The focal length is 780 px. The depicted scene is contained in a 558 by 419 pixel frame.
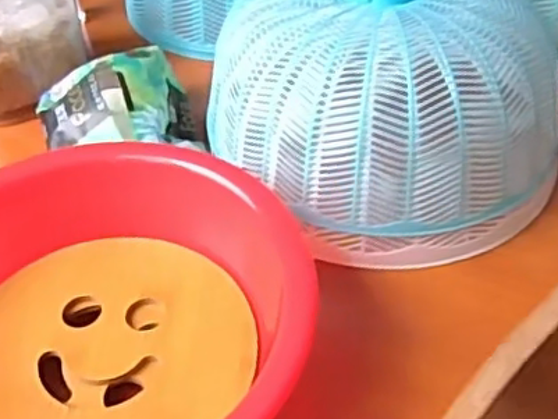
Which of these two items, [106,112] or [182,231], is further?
[106,112]

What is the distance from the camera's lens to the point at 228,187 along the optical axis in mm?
430

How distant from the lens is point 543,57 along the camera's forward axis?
477 millimetres

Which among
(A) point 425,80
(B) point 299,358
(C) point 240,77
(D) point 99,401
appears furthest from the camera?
(C) point 240,77

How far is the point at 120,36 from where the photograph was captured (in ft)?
2.52

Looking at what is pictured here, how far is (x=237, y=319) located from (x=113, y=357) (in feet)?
0.23

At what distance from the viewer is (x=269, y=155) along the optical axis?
1.577 ft

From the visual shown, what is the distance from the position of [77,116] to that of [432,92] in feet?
0.77

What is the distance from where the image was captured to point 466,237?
0.48 metres

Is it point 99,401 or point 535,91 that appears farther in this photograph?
point 535,91

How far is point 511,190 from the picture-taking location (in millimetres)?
482

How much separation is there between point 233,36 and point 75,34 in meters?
0.16

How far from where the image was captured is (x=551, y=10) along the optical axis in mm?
569

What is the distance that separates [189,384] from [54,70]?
306 mm

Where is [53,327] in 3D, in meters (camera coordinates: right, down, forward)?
(-0.125, 0.065, 0.433)

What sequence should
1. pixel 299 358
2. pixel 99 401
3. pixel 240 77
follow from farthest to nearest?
1. pixel 240 77
2. pixel 99 401
3. pixel 299 358

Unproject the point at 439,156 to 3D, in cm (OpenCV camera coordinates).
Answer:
(9.1, -3.0, 44.9)

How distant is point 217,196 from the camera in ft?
1.42

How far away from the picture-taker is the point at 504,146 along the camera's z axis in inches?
18.24

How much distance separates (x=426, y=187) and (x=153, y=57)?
23.8 cm

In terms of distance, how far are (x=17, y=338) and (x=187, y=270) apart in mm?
100

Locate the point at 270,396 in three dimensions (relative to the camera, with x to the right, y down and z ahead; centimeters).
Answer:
(-0.4, 8.1, 34.6)
